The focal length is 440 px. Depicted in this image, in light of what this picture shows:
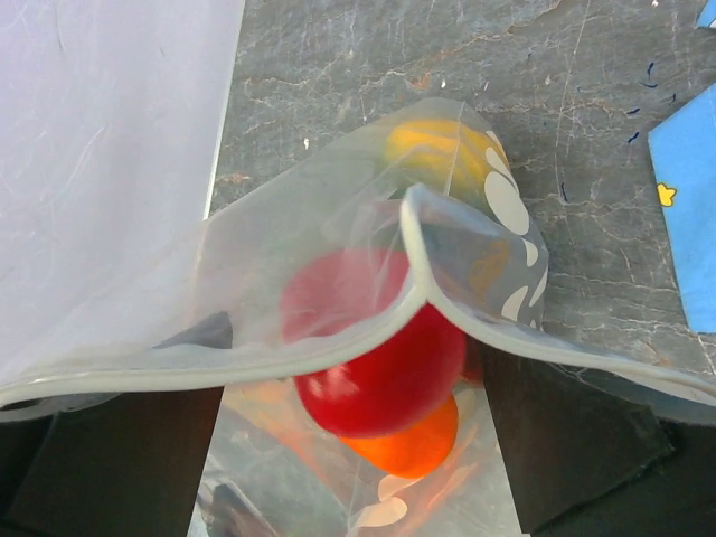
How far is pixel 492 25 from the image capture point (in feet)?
0.91

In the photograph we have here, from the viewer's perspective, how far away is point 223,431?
49.5 centimetres

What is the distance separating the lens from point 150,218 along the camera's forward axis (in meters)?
0.55

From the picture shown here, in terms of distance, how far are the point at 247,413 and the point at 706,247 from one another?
0.42 m

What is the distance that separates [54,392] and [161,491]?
0.03 meters

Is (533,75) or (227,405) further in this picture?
(227,405)

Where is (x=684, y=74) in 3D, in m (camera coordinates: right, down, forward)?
(0.160, -0.096, 0.212)

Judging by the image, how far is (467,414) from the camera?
0.29 metres

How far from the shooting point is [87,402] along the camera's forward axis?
0.248 ft

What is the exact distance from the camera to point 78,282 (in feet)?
1.68

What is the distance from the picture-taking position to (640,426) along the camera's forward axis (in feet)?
0.21

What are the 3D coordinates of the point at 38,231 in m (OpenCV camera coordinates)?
(-0.345, -0.042, 0.467)

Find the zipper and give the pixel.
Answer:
(336,347)

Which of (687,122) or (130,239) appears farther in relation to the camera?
(130,239)

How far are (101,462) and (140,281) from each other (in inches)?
21.11

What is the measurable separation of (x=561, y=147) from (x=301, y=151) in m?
0.23

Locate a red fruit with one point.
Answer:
[386,364]

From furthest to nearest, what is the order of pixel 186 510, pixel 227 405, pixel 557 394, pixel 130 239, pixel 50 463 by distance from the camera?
1. pixel 130 239
2. pixel 227 405
3. pixel 186 510
4. pixel 557 394
5. pixel 50 463

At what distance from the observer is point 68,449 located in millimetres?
66
